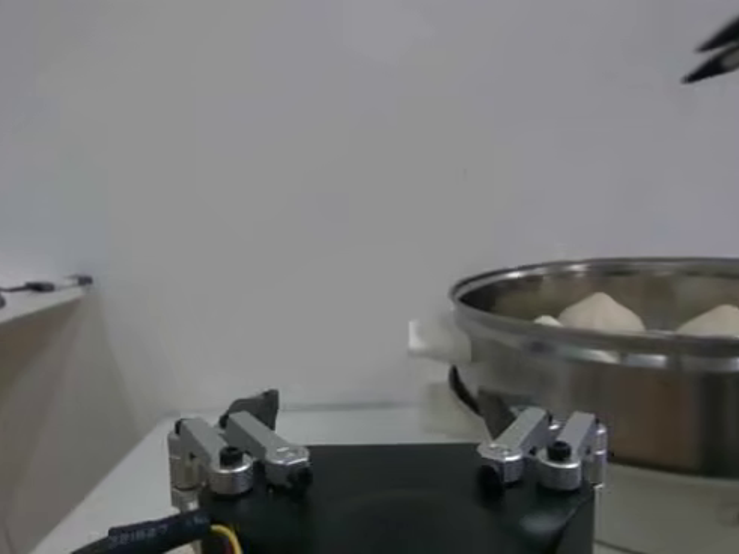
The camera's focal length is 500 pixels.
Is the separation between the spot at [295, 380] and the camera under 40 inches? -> yep
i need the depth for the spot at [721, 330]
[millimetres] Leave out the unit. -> 361
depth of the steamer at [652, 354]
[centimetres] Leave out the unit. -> 25
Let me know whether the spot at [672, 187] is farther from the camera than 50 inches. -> nope
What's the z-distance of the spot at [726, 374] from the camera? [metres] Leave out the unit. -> 0.24
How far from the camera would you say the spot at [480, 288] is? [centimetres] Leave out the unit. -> 46
